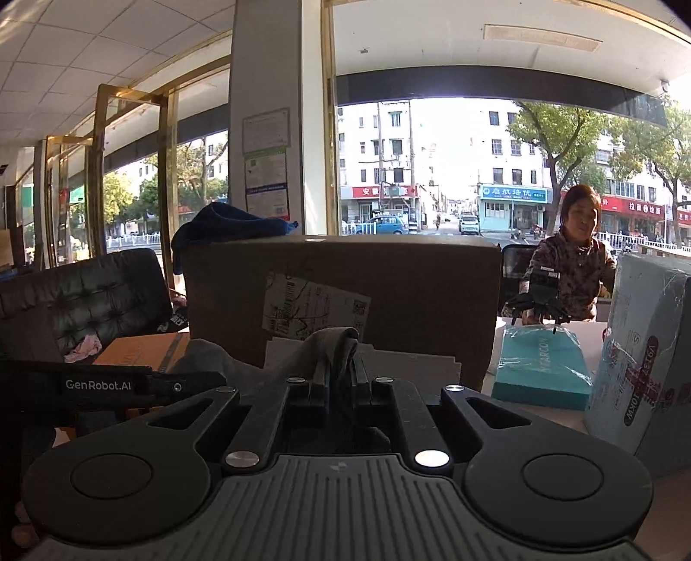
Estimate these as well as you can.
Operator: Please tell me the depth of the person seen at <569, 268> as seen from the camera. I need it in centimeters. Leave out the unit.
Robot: 110.0
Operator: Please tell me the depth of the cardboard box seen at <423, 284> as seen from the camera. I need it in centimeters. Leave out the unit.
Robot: 31.6
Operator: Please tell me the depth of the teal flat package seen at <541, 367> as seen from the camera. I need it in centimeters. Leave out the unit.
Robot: 52.8
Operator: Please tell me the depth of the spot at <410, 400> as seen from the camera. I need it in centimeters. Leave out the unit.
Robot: 8.2
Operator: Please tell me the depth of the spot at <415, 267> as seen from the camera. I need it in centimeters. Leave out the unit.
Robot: 31.6
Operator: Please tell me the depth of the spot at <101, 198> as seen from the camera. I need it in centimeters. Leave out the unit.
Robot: 195.8
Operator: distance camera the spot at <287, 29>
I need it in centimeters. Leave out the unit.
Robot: 141.6
